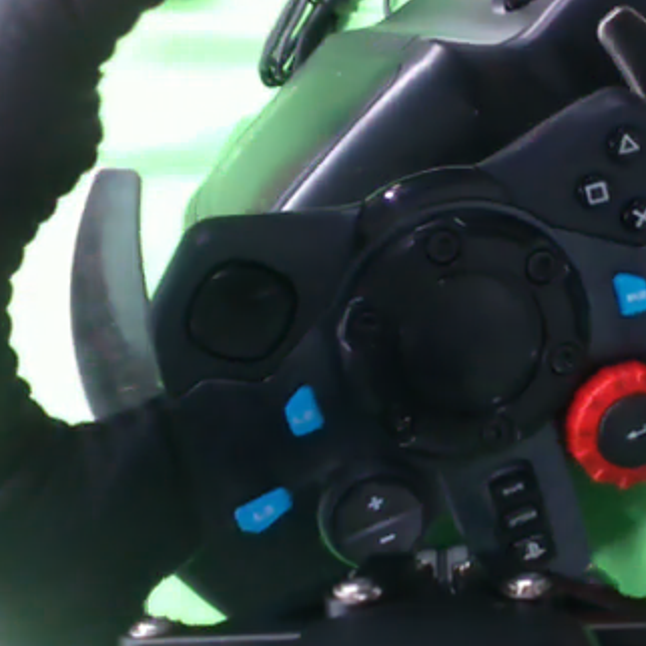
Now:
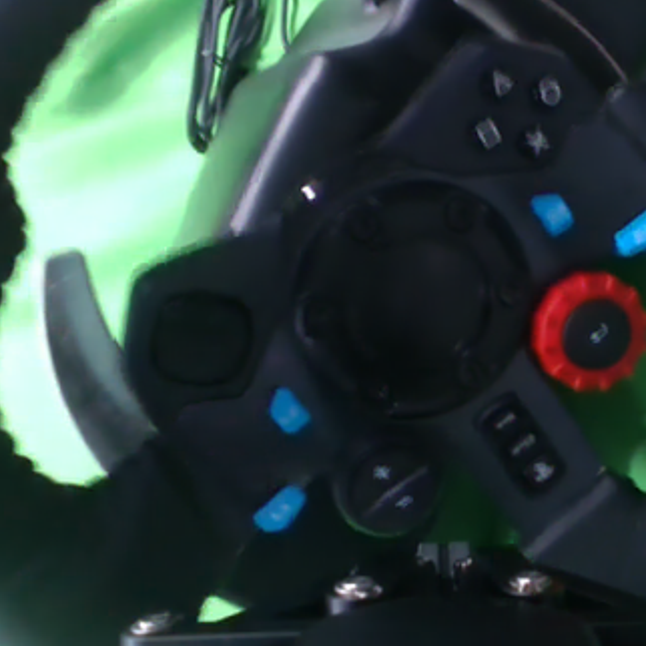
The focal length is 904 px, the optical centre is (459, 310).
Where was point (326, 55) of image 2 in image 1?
[445, 46]
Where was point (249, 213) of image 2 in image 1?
[317, 184]
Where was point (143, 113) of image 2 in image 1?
[215, 23]
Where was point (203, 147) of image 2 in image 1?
[272, 82]
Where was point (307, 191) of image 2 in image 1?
[392, 190]
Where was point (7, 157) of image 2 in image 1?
[103, 67]
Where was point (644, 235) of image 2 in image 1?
out of view
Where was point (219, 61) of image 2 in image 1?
out of view
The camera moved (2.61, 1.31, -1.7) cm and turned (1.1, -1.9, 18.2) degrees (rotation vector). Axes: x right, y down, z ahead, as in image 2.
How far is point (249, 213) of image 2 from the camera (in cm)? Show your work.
Same point in image 1: (317, 184)
Lens distortion: small
Corrected for the turn = (317, 184) rotated by (-1.1, 1.9, -18.2) degrees = (318, 248)
Shift in x = 318 - 249 = 69 px
Pixels from centre = 318 - 459 = -141 px
Depth = (focal length × move right - pixels from centre × move ahead) / shift = (904 × 2.61 - (-141) × (-1.7)) / 69 = (2359.44 - 239.7) / 69 = 2119.74 / 69 = 30.7 cm
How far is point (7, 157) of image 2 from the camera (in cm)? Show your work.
Same point in image 1: (103, 67)
Lens distortion: small
Corrected for the turn = (103, 67) rotated by (-1.1, 1.9, -18.2) degrees = (84, 205)
Shift in x = 84 - 7 = 77 px
Pixels from centre = 84 - 459 = -375 px
Depth = (focal length × move right - pixels from centre × move ahead) / shift = (904 × 2.61 - (-375) × (-1.7)) / 77 = (2359.44 - 637.5) / 77 = 1721.94 / 77 = 22.4 cm
